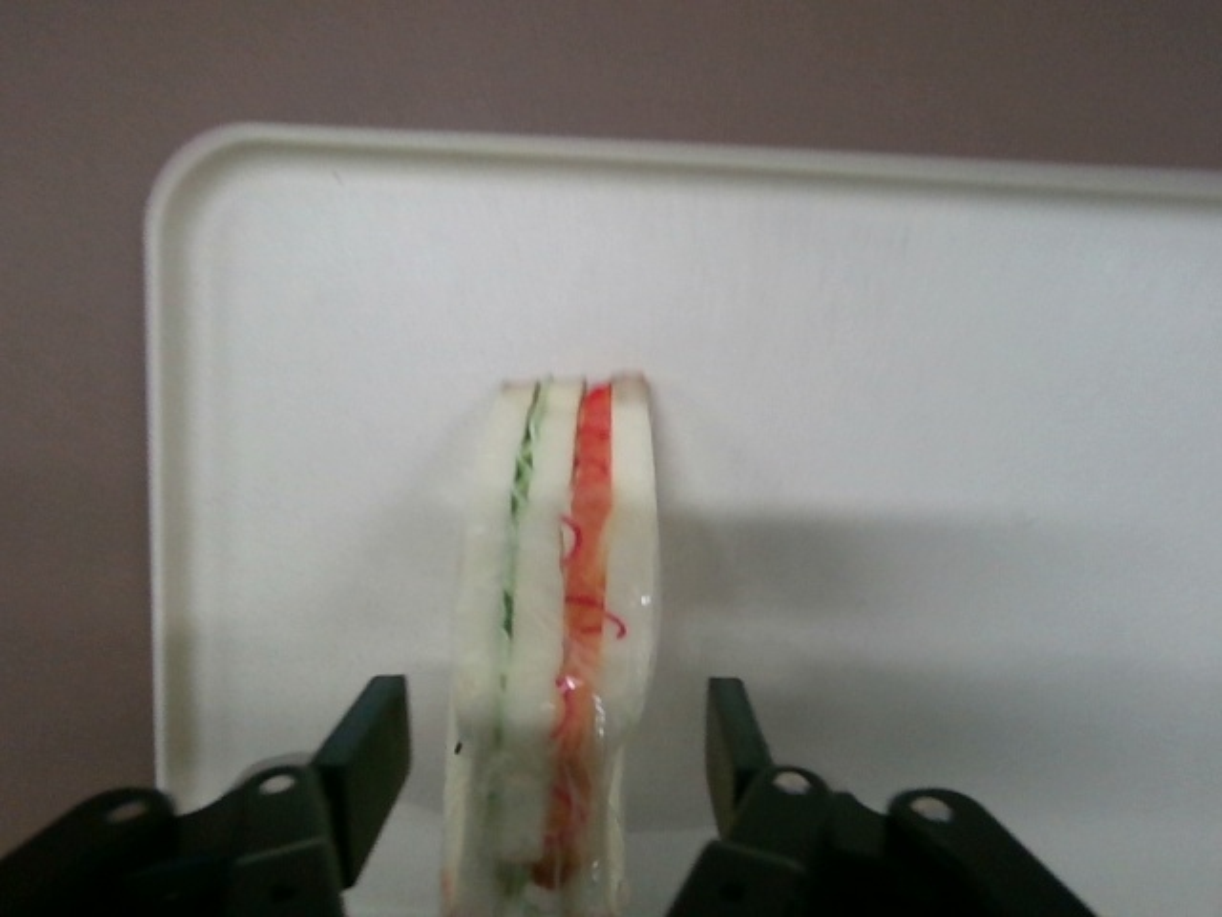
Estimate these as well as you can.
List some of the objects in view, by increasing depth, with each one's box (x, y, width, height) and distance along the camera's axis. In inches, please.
1. wrapped sandwich: [443, 376, 216, 541], 6.6 in
2. white tray: [147, 126, 1075, 789], 9.2 in

